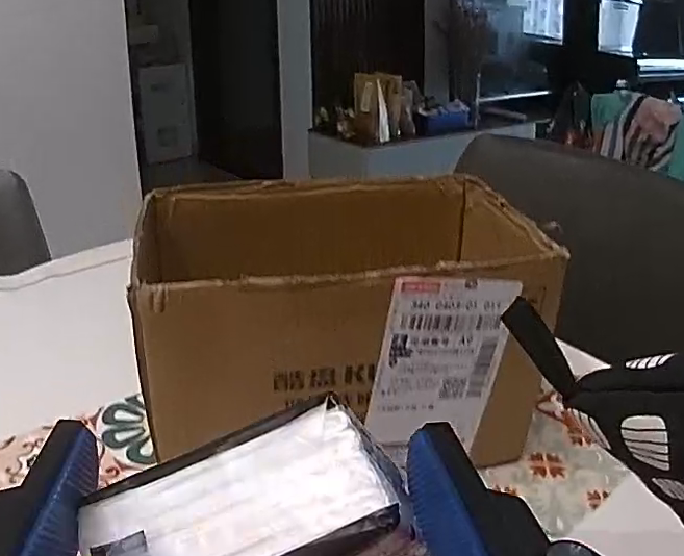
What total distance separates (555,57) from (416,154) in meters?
1.553

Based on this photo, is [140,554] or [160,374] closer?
[140,554]

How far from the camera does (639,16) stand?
3860mm

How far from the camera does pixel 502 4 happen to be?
3132 millimetres

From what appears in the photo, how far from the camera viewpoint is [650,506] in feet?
1.192

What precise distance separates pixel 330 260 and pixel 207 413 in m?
0.170

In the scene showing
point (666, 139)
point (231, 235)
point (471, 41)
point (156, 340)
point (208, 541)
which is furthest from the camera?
point (471, 41)

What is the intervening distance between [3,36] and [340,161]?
5.369 feet

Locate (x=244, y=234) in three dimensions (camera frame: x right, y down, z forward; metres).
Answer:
(-0.068, -0.030, 0.442)

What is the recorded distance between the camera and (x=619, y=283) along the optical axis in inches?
22.45

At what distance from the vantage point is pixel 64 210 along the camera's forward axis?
4.797ft

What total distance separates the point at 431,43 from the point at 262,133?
98.2 centimetres

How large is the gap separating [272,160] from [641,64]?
2299mm

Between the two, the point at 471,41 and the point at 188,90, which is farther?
the point at 188,90

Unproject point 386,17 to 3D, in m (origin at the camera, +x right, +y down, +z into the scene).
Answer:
(0.233, -1.204, 2.802)

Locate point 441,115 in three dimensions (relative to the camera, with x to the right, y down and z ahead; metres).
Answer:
(0.453, -0.714, 2.754)

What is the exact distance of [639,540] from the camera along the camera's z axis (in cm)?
33.8

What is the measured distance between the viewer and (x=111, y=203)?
5.050 feet

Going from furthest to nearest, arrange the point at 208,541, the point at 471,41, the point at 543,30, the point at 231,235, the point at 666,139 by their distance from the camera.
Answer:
the point at 543,30 > the point at 471,41 > the point at 666,139 > the point at 231,235 > the point at 208,541

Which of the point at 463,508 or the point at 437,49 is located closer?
the point at 463,508

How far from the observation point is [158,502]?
95 millimetres

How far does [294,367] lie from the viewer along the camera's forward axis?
12.96 inches

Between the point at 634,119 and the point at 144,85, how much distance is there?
2903 millimetres
